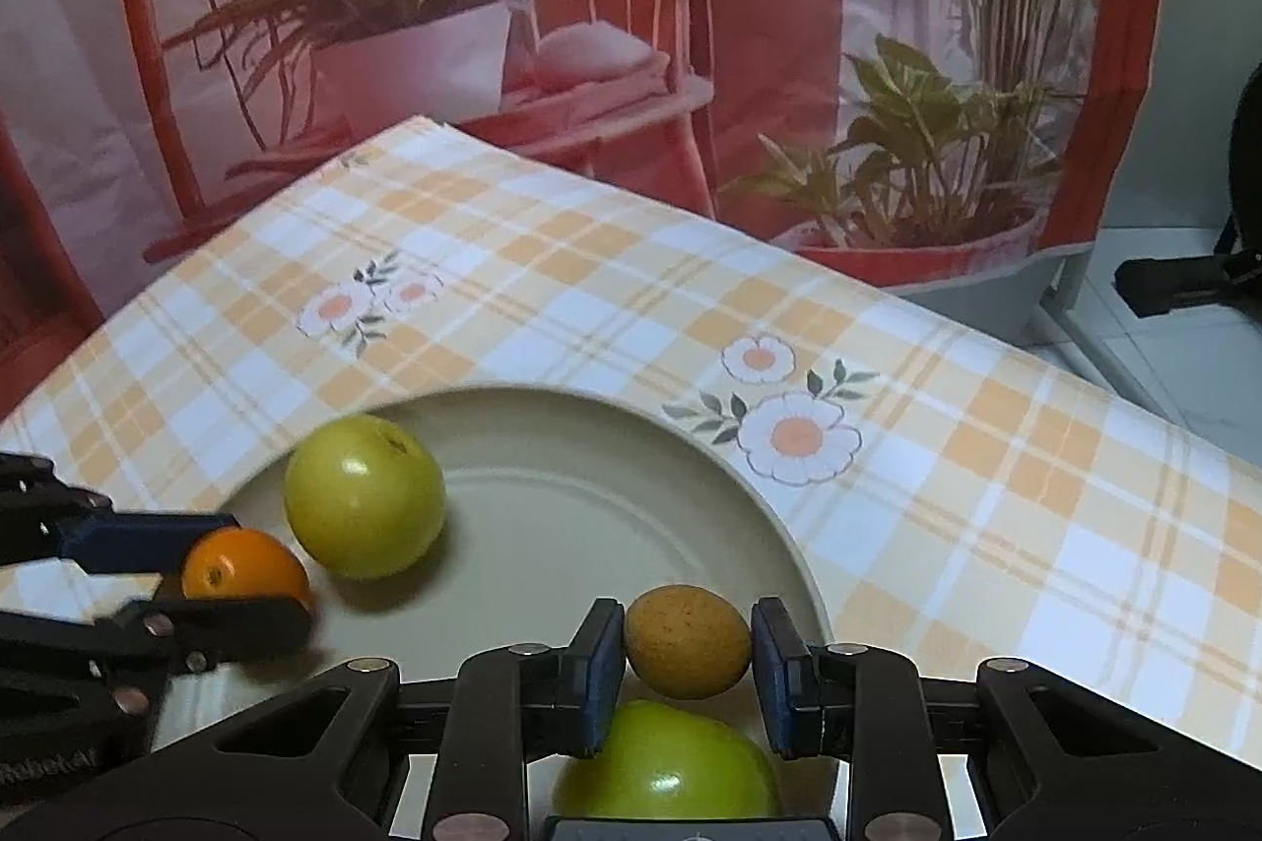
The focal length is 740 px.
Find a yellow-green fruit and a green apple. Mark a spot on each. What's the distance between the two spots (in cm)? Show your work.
Yellow-green fruit: at (686, 639), depth ≈ 13.5 cm
Green apple: at (364, 487), depth ≈ 18.0 cm
Gap across the image ≈ 8.8 cm
Depth gap = 18.0 − 13.5 = 4.5 cm
Distance = √(gap across the image² + depth gap²) = √(8.8² + 4.5²) = 9.9 cm
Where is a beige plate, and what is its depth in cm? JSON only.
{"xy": [576, 501], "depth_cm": 21.3}
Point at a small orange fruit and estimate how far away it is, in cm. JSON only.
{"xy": [232, 563], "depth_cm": 16.7}
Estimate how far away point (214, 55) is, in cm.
37.4
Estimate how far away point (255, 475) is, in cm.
20.5
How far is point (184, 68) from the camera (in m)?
0.370
